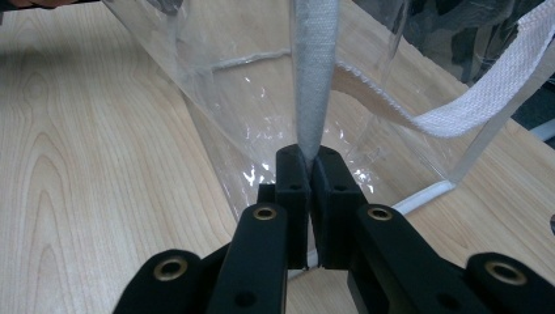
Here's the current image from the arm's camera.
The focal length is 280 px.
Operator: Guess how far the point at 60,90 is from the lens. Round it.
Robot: ~0.30 m
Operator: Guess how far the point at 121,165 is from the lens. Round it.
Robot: ~0.25 m
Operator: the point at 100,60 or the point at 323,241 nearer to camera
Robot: The point at 323,241
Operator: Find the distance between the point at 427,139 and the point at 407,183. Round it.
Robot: ~0.07 m
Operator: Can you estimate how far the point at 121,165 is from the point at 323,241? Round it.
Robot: ~0.22 m
